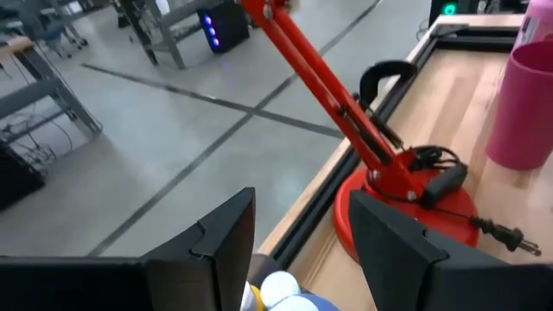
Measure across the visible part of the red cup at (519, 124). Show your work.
True span ≈ 13.9 cm
Edge pixels: (519, 47), (519, 169)
Span in the image = 169 - 47 = 122 px
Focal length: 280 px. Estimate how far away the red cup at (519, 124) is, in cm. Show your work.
Distance from the camera = focal length · true span / span in the image = 280 · 13.9 / 122 = 31.9 cm
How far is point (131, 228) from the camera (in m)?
1.557
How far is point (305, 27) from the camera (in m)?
3.181
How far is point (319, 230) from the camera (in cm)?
33.3
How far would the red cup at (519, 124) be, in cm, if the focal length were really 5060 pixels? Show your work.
Distance from the camera = focal length · true span / span in the image = 5060 · 13.9 / 122 = 576.5 cm
